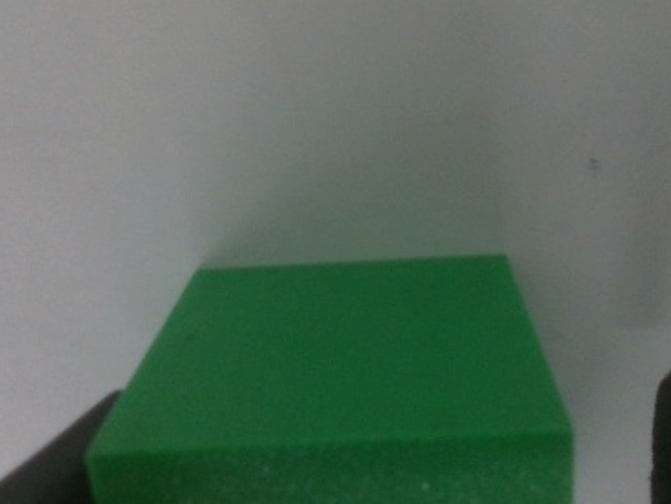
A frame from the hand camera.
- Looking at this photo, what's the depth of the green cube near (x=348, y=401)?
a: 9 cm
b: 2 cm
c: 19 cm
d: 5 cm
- a
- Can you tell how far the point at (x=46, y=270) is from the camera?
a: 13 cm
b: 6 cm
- a
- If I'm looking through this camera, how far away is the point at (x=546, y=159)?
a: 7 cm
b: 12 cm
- b
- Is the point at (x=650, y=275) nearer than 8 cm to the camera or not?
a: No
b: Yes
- a
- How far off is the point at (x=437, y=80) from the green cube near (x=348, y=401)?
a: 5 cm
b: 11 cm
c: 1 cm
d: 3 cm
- a
